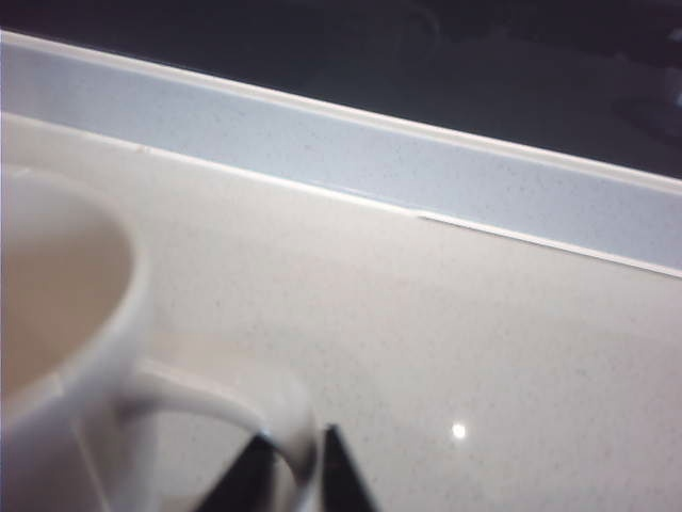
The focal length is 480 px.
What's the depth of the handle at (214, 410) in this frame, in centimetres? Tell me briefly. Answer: About 16.9 centimetres.
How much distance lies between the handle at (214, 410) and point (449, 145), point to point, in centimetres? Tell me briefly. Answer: Straight line: 19.8 centimetres.
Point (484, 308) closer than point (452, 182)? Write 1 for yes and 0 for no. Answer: 1
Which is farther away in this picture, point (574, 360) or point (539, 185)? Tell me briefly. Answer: point (539, 185)
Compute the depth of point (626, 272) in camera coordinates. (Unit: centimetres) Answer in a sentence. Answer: It's roughly 29.8 centimetres from the lens.
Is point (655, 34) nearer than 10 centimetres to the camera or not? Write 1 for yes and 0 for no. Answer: 0
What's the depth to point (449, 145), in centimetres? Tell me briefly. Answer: Maybe 28.7 centimetres.
